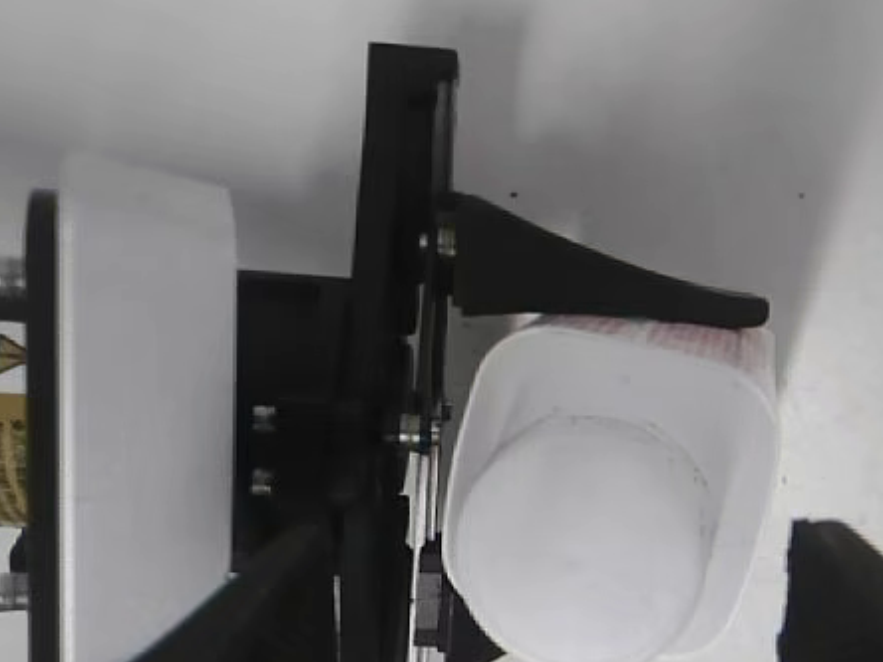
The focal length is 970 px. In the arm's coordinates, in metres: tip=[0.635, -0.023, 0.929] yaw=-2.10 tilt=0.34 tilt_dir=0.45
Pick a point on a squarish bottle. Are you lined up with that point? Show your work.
Squarish bottle: at (716, 400)
Where the gripper would land: (606, 522)
Gap right in the picture ≈ 0.013 m
Gap up in the picture ≈ 0.012 m
Picture right, in the arm's axes = (cos(yaw), sin(yaw)) = (cos(-2.10), sin(-2.10)) = (-0.505, -0.863)
Picture up, in the arm's axes = (-sin(yaw), cos(yaw)) = (0.863, -0.505)
Move = gap right × picture right + gap up × picture up = 0.013 × (-0.505, -0.863) + 0.012 × (0.863, -0.505) = (0.004, -0.017) m
Target = tip + move = (0.635, -0.023) + (0.004, -0.017) = (0.639, -0.040) m
Distance to move = √(0.004² + (-0.017)²) = 0.017 m
Lined up (within 0.02 m)? 0.017 < 0.02, so yes
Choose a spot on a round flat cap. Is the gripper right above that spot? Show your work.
Round flat cap: at (587, 519)
Where the gripper would land: (606, 522)
Gap right in the picture ≈ -0.004 m
Gap up in the picture ≈ 0.000 m
Picture right, in the arm's axes = (cos(yaw), sin(yaw)) = (cos(-2.10), sin(-2.10)) = (-0.505, -0.863)
Picture up, in the arm's axes = (-sin(yaw), cos(yaw)) = (0.863, -0.505)
Move = gap right × picture right + gap up × picture up = -0.004 × (-0.505, -0.863) + 0.000 × (0.863, -0.505) = (0.002, 0.003) m
Target = tip + move = (0.635, -0.023) + (0.002, 0.003) = (0.637, -0.020) m
Distance to move = √(0.002² + 0.003²) = 0.004 m
Lined up (within 0.02 m)? 0.004 < 0.02, so yes
